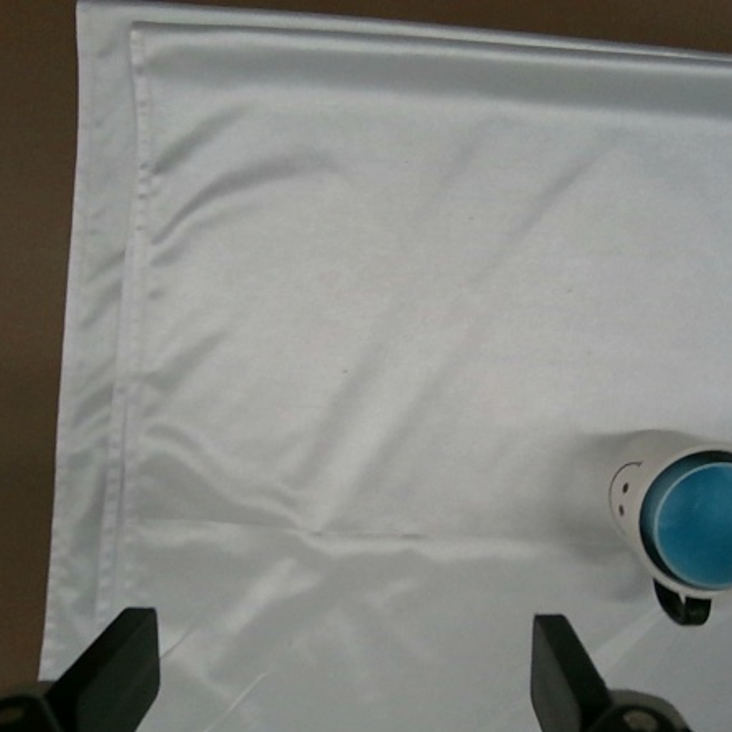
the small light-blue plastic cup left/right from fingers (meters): 0.20 right
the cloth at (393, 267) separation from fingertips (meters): 0.33
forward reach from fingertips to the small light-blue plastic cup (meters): 0.21
